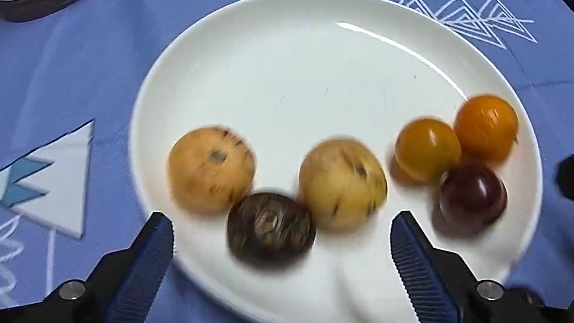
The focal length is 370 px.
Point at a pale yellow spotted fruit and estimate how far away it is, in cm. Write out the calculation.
Location: (343, 183)
Edges: (316, 145), (366, 221)
Size in the image = √((366 − 316)² + (221 − 145)²) = 91 px
Actual size ≈ 4.5 cm
Depth = focal length × actual size ÷ size in the image = 370 × 4.5 ÷ 91 = 18.3 cm
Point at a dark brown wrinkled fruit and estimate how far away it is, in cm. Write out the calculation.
Location: (272, 228)
Edges: (227, 231), (315, 227)
Size in the image = √((315 − 227)² + (231 − 227)²) = 88 px
Actual size ≈ 4.3 cm
Depth = focal length × actual size ÷ size in the image = 370 × 4.3 ÷ 88 = 18.1 cm
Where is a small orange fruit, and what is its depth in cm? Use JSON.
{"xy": [427, 150], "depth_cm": 19.0}
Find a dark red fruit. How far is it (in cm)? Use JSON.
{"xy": [471, 198], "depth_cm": 16.8}
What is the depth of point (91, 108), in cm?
24.8
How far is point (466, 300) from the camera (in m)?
0.07
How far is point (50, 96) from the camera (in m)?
0.26
